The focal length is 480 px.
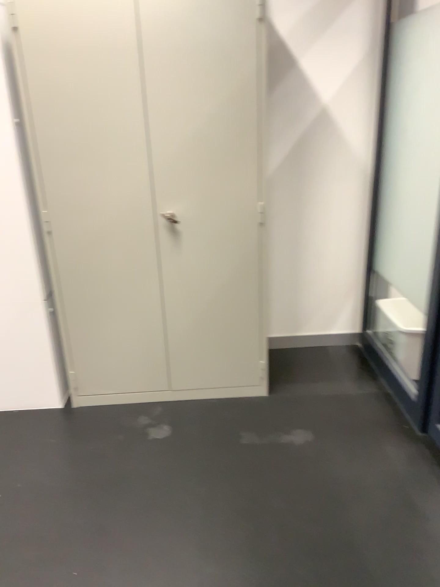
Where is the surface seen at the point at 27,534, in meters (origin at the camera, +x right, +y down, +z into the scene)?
(-0.68, 0.87, 1.71)

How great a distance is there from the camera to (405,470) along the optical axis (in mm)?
1946

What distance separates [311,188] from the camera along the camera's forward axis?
2.67 m

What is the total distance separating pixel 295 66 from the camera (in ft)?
8.02

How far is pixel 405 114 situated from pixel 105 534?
2.37 metres

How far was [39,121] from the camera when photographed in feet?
6.54

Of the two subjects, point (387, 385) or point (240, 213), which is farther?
point (387, 385)

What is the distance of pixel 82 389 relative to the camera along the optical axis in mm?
2451

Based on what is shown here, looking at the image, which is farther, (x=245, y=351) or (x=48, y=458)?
(x=245, y=351)

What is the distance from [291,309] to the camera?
293cm

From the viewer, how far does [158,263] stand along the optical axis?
2234mm

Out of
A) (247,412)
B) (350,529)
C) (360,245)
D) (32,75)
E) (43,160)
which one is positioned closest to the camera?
(350,529)

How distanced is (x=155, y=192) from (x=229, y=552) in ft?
4.67

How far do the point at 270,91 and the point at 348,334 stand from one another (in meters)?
1.49

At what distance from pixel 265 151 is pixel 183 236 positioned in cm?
74

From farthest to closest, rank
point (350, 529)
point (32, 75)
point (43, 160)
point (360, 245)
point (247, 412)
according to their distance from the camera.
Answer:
point (360, 245) → point (247, 412) → point (43, 160) → point (32, 75) → point (350, 529)

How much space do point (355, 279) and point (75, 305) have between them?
1.60 metres

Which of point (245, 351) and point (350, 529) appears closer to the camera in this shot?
point (350, 529)

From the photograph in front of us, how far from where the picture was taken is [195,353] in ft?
7.90

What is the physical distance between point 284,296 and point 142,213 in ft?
3.65

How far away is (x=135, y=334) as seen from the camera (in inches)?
92.8

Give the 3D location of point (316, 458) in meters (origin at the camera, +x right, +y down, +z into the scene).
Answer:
(0.41, 0.72, 2.03)

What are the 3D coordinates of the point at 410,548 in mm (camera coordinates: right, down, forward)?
(636, 868, 1613)
